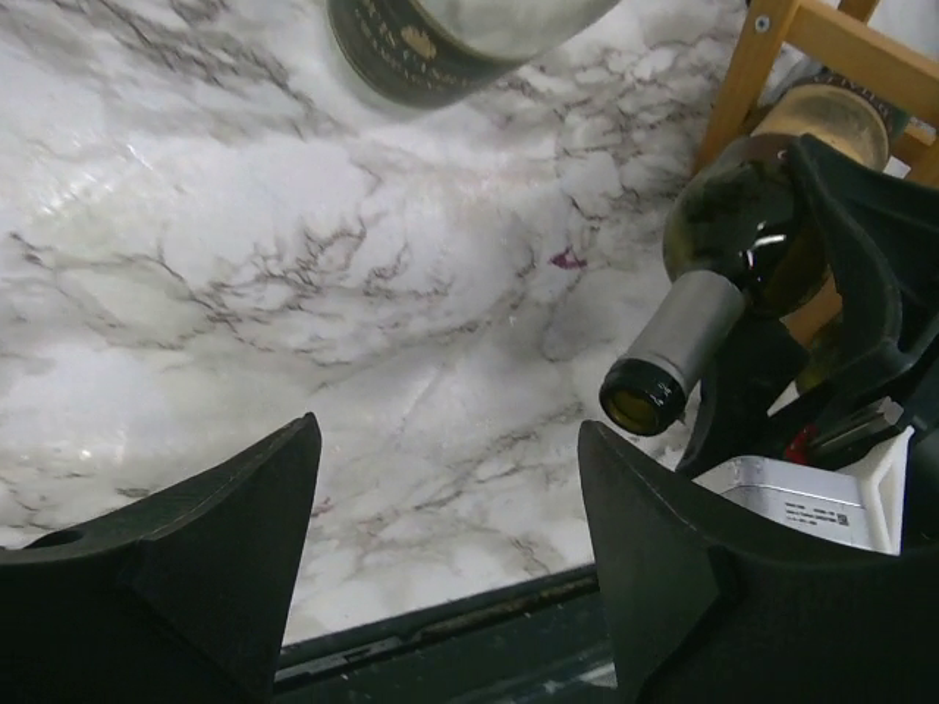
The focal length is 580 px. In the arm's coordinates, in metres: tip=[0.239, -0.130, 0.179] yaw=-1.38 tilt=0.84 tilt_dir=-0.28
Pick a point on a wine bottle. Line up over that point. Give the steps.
Wine bottle: pixel (741, 245)
Where the gripper would land: (315, 355)
Gap right in the image ≈ 0.144 m
Gap up in the image ≈ 0.052 m
Image right, in the arm's axes = (cos(yaw), sin(yaw)) = (cos(-1.38), sin(-1.38)) = (0.190, -0.982)
Image up, in the arm's axes = (-sin(yaw), cos(yaw)) = (0.982, 0.190)
Move = gap right * image right + gap up * image up = 0.144 * (0.190, -0.982) + 0.052 * (0.982, 0.190) = (0.078, -0.132) m
New position = tip + move = (0.239, -0.130) + (0.078, -0.132) = (0.317, -0.262) m
Distance to move = sqrt(0.078^2 + (-0.132)^2) = 0.153 m
Lined up already (within 0.02 m)? 0.153 >= 0.02, so no
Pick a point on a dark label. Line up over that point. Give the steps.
Dark label: pixel (396, 47)
Where the gripper would land: (315, 355)
Gap right in the image ≈ 0.019 m
Gap up in the image ≈ 0.126 m
Image right, in the arm's axes = (cos(yaw), sin(yaw)) = (cos(-1.38), sin(-1.38)) = (0.190, -0.982)
Image up, in the arm's axes = (-sin(yaw), cos(yaw)) = (0.982, 0.190)
Move = gap right * image right + gap up * image up = 0.019 * (0.190, -0.982) + 0.126 * (0.982, 0.190) = (0.127, 0.005) m
New position = tip + move = (0.239, -0.130) + (0.127, 0.005) = (0.366, -0.125) m
Distance to move = sqrt(0.127^2 + 0.005^2) = 0.127 m
Lined up already (within 0.02 m)? 0.127 >= 0.02, so no
